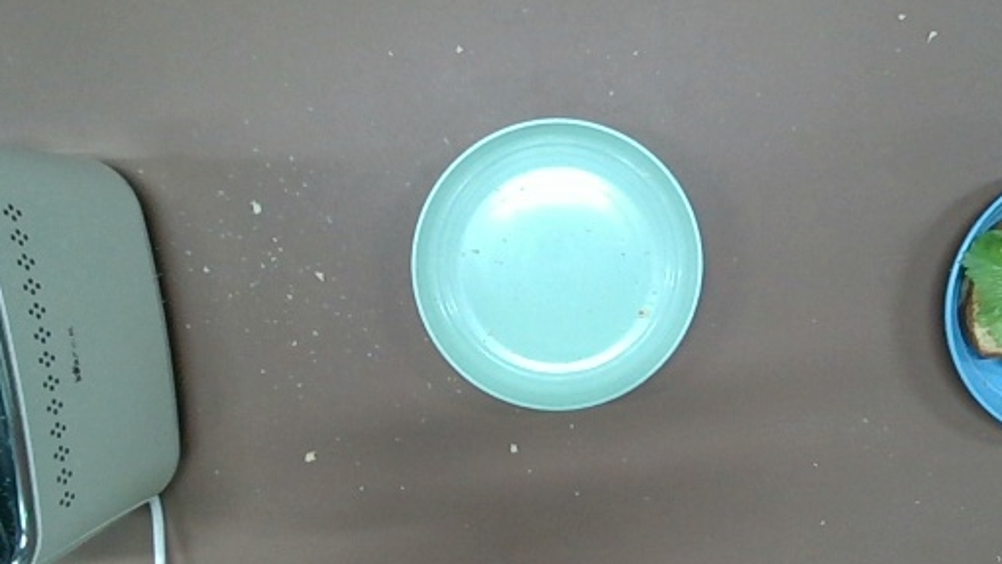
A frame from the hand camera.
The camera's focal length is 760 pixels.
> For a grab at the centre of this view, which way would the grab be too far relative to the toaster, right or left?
right
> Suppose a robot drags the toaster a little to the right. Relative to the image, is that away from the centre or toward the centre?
toward the centre
